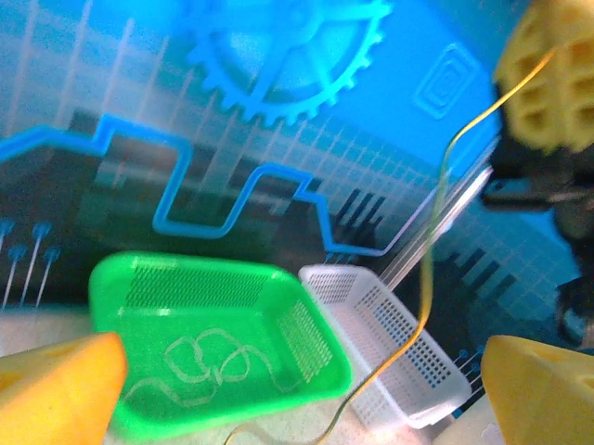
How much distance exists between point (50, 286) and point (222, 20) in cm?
42.2

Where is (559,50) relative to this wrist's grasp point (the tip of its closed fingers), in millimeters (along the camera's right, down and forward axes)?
(98, -99, 43)

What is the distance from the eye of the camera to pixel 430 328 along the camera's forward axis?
2.983ft

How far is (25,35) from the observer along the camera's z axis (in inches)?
12.80

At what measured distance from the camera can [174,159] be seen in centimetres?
47.6

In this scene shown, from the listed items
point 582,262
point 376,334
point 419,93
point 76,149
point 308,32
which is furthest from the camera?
point 376,334

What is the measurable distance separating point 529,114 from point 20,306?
0.61 meters

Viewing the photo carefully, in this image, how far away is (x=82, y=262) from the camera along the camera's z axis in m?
0.50

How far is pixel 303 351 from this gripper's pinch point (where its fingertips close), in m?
0.58

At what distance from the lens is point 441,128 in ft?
2.34

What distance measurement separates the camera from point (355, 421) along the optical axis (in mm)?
626

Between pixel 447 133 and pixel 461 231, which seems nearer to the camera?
pixel 447 133

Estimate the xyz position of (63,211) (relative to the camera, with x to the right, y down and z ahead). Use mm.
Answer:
(-290, -13, 445)

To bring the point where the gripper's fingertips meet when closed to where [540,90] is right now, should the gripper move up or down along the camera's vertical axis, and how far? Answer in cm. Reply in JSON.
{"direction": "up", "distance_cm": 8.9}

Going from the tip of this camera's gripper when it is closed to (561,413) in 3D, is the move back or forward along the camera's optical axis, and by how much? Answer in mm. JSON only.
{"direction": "back", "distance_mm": 26}

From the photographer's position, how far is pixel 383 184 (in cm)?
73.8

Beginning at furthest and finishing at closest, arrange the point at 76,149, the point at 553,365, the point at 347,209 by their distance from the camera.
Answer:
1. the point at 347,209
2. the point at 76,149
3. the point at 553,365

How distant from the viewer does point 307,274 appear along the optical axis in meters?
0.74

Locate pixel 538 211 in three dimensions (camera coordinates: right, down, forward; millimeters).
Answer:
(125, -5, 185)

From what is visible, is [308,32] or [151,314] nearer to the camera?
[308,32]

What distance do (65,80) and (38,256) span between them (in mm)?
238

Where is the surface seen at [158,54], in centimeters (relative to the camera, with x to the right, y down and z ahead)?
(-15.0, -18.2, 38.8)

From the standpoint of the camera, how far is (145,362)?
1.655ft

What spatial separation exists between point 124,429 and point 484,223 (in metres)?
0.81

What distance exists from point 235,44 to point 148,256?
12.69 inches

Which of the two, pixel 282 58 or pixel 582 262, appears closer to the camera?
pixel 582 262

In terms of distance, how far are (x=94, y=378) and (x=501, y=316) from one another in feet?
2.91
